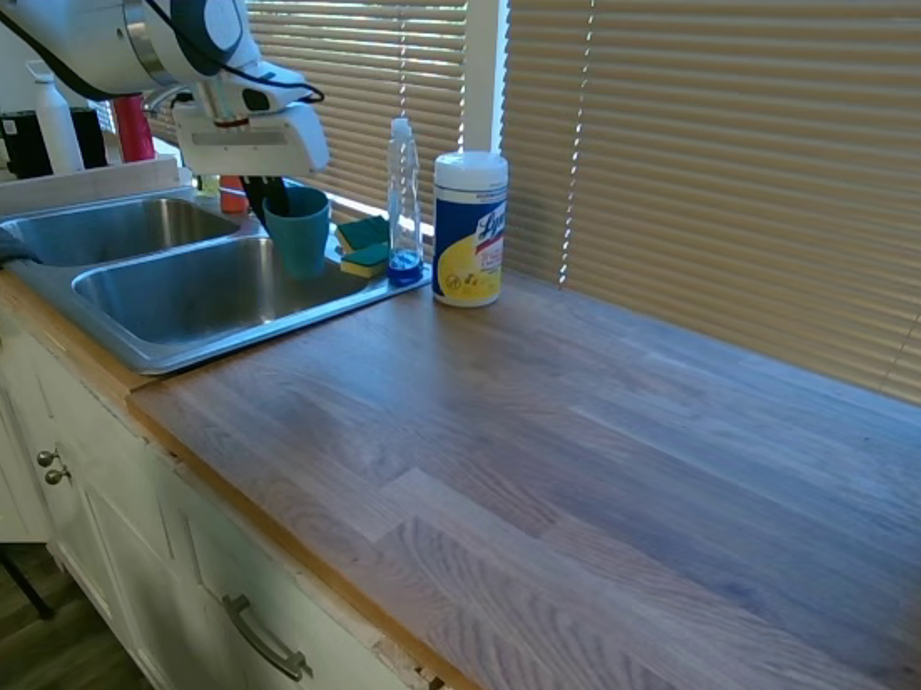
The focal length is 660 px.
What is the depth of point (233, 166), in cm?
81.6
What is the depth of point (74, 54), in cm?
62.4
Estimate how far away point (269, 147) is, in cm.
77.4
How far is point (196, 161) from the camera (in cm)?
83.7
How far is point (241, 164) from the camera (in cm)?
80.8
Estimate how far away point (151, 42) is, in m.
0.613
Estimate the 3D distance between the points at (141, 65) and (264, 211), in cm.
24.2
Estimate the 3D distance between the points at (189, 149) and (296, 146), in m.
0.168
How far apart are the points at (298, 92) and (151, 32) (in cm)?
17.3
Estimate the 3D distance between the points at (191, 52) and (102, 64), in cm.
9.0
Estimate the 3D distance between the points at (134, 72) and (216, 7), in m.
0.100
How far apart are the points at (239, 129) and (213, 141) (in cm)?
4.7
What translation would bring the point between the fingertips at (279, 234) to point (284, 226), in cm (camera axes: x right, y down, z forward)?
0.9, -0.8, -1.1
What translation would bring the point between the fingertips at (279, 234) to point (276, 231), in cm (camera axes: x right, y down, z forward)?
-0.1, 0.0, -1.7
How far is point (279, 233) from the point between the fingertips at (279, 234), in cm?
1.8
